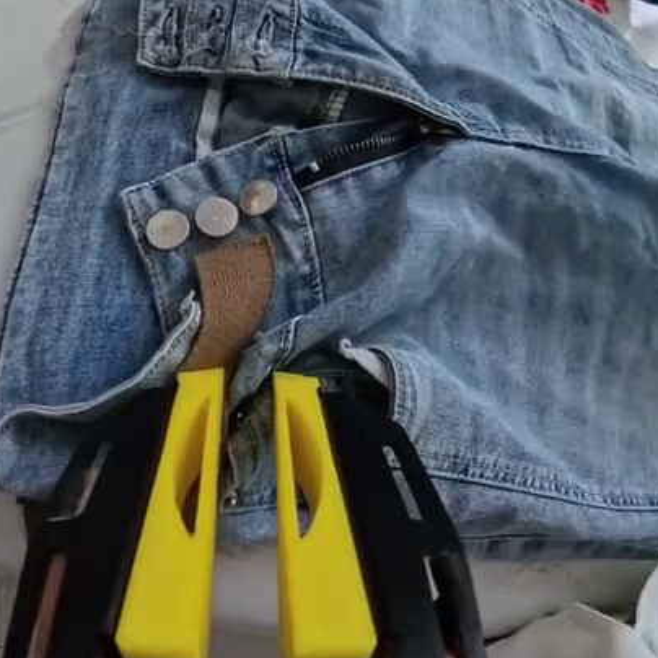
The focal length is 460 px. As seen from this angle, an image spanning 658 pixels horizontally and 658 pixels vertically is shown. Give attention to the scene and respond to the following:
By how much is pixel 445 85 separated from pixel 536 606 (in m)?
0.31

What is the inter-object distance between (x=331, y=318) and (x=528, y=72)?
0.26 meters

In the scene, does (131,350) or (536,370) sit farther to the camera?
(536,370)

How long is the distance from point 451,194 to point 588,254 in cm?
10.7

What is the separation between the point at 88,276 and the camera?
6.95 inches

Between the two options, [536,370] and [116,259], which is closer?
[116,259]

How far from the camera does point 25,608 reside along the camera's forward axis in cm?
5.4

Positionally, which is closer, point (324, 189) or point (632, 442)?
point (324, 189)

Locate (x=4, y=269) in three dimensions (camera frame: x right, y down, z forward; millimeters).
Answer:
(-142, -30, 170)

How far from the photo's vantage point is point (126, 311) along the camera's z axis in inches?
7.03

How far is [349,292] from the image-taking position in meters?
0.20

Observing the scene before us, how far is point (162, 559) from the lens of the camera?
0.07 meters

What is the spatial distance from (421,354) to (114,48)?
0.712 feet

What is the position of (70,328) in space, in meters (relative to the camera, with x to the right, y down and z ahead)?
(-0.105, -0.002, 0.169)

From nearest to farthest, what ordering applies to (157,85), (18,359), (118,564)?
(118,564) → (18,359) → (157,85)

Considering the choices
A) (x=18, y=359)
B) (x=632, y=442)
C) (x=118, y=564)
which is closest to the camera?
(x=118, y=564)

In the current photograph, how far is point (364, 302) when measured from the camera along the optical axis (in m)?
0.19

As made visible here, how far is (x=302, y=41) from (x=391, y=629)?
0.776ft

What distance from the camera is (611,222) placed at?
0.26m

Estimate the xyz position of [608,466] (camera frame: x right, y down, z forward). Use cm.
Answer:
(17.1, 7.7, 24.4)

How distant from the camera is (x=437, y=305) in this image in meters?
0.22

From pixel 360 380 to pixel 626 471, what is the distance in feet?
0.66

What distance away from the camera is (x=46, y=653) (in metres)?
0.05
